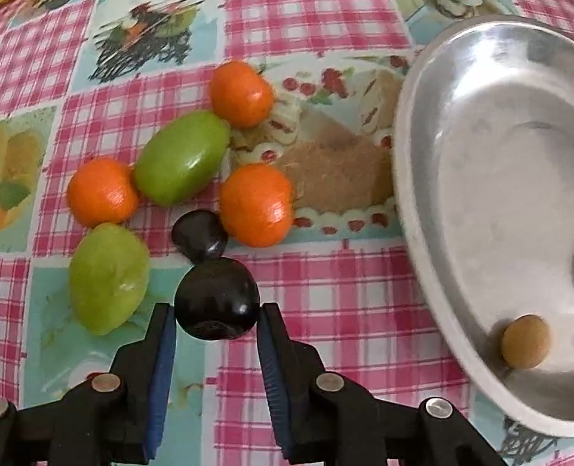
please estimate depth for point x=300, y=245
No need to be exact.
around 18 cm

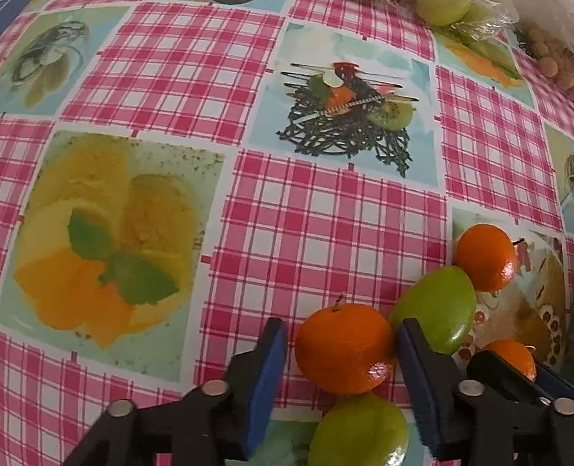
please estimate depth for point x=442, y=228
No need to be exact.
around 17 cm

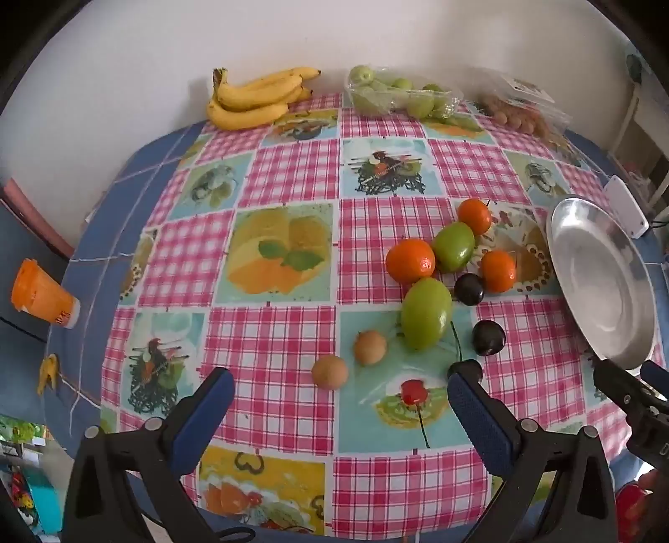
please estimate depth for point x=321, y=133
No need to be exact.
around 32 cm

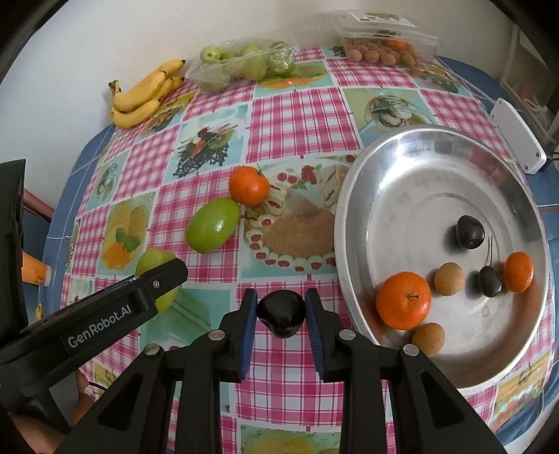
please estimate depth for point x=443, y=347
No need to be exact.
around 12 cm

